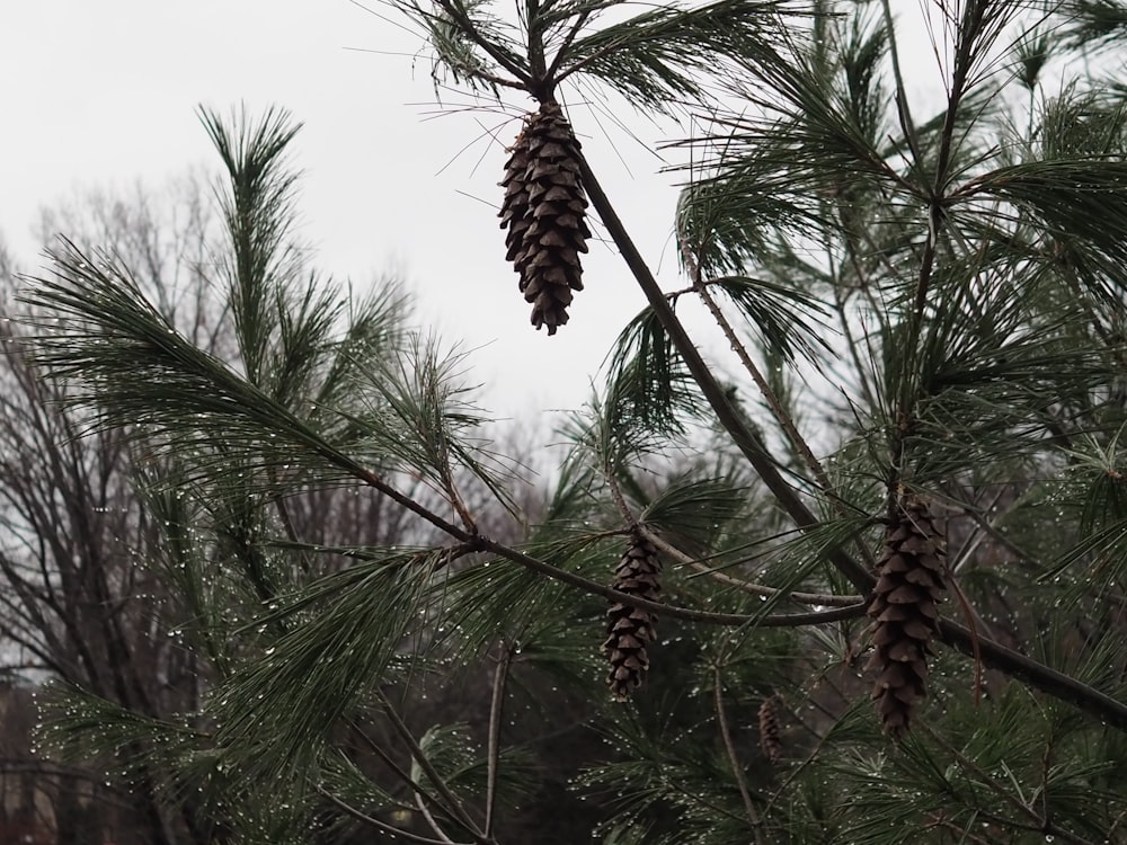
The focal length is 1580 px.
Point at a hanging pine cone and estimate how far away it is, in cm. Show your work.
Pixel: (906, 613)
Edge pixels: (893, 735), (917, 498)
Apparent size = √((917 − 893)² + (735 − 498)²) = 238 px
True size ≈ 12.5 cm
Depth = focal length × true size / apparent size = 1580 × 12.5 / 238 = 83.0 cm
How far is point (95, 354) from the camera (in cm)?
83.3
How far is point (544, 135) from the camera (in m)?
0.914
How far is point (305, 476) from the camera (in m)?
0.932
